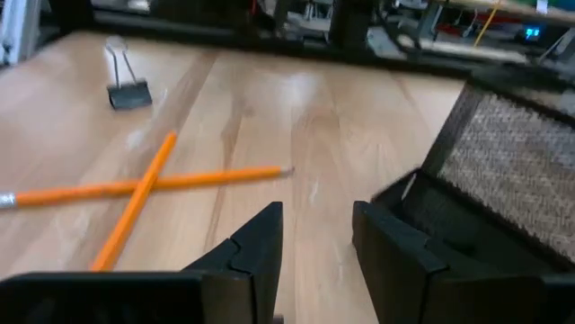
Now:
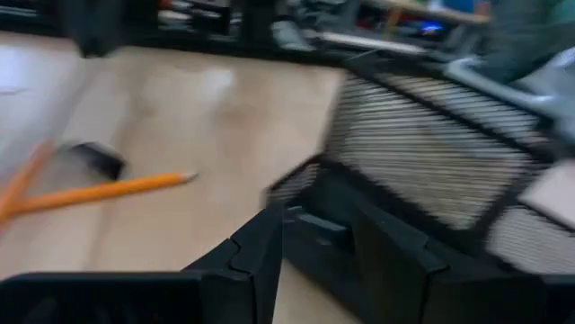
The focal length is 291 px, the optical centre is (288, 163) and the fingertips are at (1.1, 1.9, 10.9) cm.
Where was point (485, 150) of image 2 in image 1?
out of view
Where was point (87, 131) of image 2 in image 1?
[201, 126]
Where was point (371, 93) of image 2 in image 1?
[494, 104]
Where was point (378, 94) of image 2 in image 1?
[503, 107]
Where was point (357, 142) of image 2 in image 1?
[466, 155]
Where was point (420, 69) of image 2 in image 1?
[557, 80]
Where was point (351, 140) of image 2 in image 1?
[460, 153]
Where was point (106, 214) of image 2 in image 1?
[219, 197]
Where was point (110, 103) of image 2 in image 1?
[217, 102]
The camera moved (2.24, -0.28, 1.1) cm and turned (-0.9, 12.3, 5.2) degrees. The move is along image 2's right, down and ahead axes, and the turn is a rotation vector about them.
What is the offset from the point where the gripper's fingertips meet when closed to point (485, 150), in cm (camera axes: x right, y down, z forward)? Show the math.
Same point in image 1: out of view, so can't triangulate
Depth ~ 13.9 cm
Right of the camera = (x - centre x) * depth / focal length = (485 - 288) * 13.9 / 291 = 9.4 cm
Down from the camera = (y - centre y) * depth / focal length = (150 - 163) * 13.9 / 291 = -0.6 cm
From the fingertips = (right, down, depth) - fingertips = (9.4, -0.6, 13.9) - (1.1, 1.9, 10.9) = (8.3, -2.5, 3.0) cm
Between the fingers? no
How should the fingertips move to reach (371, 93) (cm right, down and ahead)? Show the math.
Same point in image 1: (494, 104)
Lens distortion: small
Corrected for the turn = (494, 104) rotated by (0.9, -12.3, -5.2) degrees = (407, 92)
Disparity in x = 407 - 371 = 36 px
Pixels from centre = 407 - 288 = 119 px
Depth = (focal length * move right - pixels from centre * move ahead) / disparity = (291 * 2.24 - 119 * 1.1) / 36 = (651.84 - 130.9) / 36 = 520.94 / 36 = 14.5 cm
Right of the camera = (x - centre x) * depth / focal length = (371 - 288) * 14.5 / 291 = 4.1 cm
Down from the camera = (y - centre y) * depth / focal length = (93 - 163) * 14.5 / 291 = -3.5 cm
From the fingertips = (right, down, depth) - fingertips = (4.1, -3.5, 14.5) - (1.1, 1.9, 10.9) = (3.0, -5.4, 3.6) cm
Between the fingers? no
